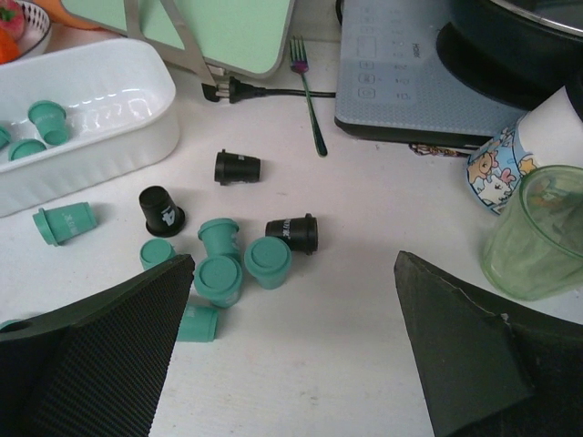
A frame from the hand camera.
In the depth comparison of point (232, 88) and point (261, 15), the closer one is point (261, 15).
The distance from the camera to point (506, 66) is thirty-four centimetres.
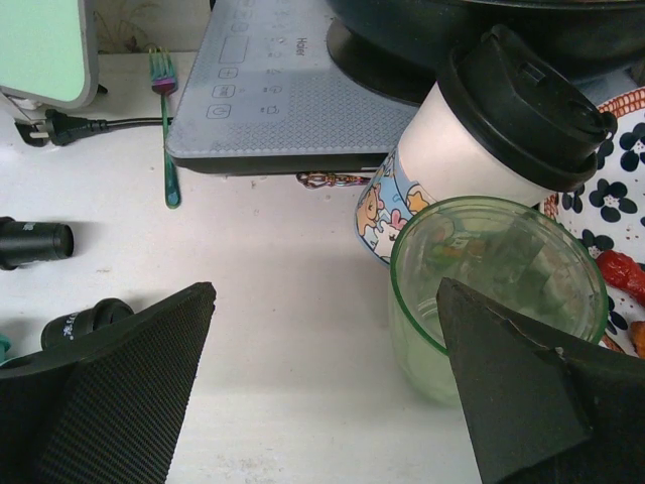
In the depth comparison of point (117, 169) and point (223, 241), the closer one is point (223, 241).
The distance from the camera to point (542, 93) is seventeen centimetres.
